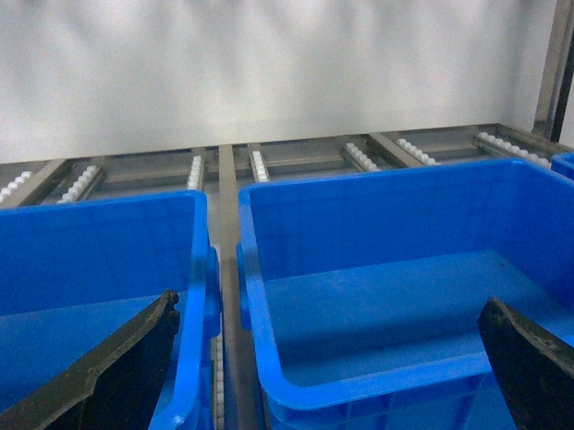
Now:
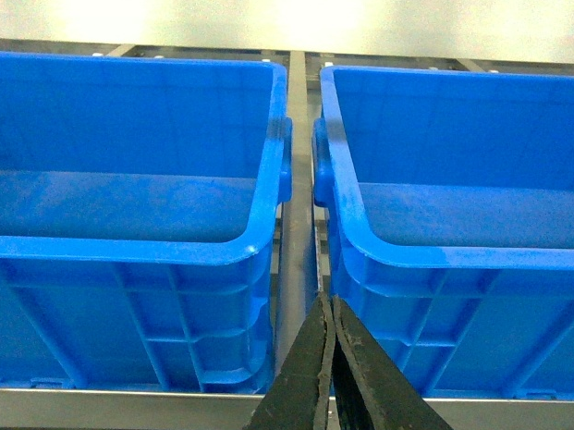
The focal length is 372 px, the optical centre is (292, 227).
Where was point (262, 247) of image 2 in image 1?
[188, 413]
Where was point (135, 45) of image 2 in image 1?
[66, 159]
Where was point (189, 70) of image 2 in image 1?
[116, 208]
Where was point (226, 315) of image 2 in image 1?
out of view
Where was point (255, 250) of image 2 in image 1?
[181, 419]
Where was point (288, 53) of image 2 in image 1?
[217, 147]
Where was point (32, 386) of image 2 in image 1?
out of view
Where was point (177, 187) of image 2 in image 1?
[117, 312]
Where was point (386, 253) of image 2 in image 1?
[295, 399]
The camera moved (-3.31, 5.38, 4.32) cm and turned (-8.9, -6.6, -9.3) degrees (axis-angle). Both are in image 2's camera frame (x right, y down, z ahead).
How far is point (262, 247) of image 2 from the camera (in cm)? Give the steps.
Same point in image 1: (188, 413)
Lens distortion: small
Without the rotation = (188, 413) rotated by (8.9, 6.6, 9.3) degrees = (216, 328)
Shift in y = 328 - 247 = 81 px
Pixels from centre = 328 - 227 = 101 px
Depth = (focal length * move down - pixels from centre * move ahead) / shift = (372 * 5.38 - 101 * 4.32) / 81 = (2001.36 - 436.32) / 81 = 1565.04 / 81 = 19.3 cm
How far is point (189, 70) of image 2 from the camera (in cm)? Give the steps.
Same point in image 1: (116, 208)
Lens distortion: small
Without the rotation = (116, 208) rotated by (8.9, 6.6, 9.3) degrees = (172, 127)
Shift in y = 127 - 70 = 57 px
Pixels from centre = 127 - 227 = -100 px
Depth = (focal length * move down - pixels from centre * move ahead) / shift = (372 * 5.38 - (-100) * 4.32) / 57 = (2001.36 - (-432)) / 57 = 2433.36 / 57 = 42.7 cm
